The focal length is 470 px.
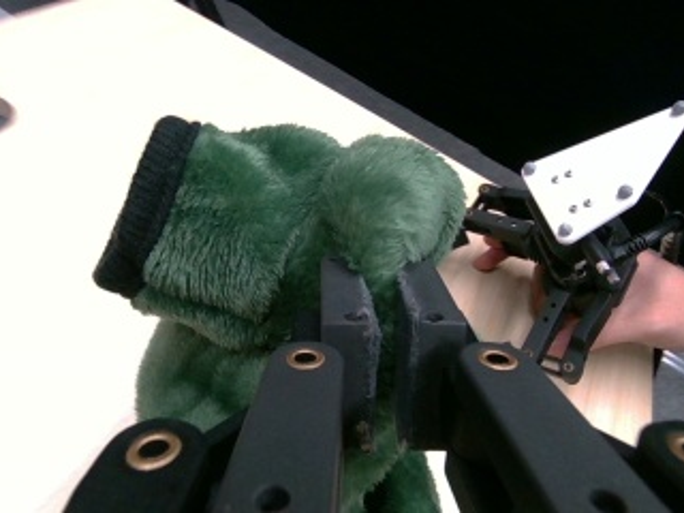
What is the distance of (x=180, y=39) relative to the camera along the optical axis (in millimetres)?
442

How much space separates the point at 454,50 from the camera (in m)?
0.796

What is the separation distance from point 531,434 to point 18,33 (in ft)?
1.597

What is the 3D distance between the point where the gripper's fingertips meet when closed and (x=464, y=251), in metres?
0.284

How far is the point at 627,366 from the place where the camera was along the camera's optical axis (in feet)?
1.171

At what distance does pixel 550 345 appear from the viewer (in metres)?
0.282

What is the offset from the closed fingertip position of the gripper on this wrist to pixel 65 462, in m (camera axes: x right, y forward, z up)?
(-0.136, 0.099, -0.089)

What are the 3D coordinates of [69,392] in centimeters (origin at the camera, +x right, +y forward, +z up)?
(-13.8, 23.1, -6.9)

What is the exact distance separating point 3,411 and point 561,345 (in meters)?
0.303

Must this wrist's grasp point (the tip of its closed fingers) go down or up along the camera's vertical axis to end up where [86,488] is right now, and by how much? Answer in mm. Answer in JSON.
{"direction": "down", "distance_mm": 18}

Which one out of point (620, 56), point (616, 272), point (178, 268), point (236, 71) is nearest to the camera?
point (178, 268)

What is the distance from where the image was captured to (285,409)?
61 millimetres

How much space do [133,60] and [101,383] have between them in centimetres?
29.7

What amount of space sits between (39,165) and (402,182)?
0.306 m

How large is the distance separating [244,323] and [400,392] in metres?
0.043

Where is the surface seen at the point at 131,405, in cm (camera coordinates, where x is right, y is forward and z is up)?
(-10.9, 23.6, -7.7)

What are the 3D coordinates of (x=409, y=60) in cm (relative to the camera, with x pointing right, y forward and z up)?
(12.4, 85.9, 36.2)

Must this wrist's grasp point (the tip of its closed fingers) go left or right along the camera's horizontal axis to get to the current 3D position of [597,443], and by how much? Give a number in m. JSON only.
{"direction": "right", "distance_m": 0.023}

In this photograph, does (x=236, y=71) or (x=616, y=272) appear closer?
(x=616, y=272)

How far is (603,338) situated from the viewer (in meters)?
0.294

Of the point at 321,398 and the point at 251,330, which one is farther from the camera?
the point at 251,330

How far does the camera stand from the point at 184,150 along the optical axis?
0.113m

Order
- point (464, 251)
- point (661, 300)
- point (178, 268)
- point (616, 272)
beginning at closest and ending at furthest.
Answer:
point (178, 268)
point (616, 272)
point (661, 300)
point (464, 251)

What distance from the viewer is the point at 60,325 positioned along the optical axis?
9.80 inches

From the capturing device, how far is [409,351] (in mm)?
82

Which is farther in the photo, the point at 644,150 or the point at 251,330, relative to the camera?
the point at 644,150

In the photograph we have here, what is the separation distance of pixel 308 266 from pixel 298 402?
0.053 metres
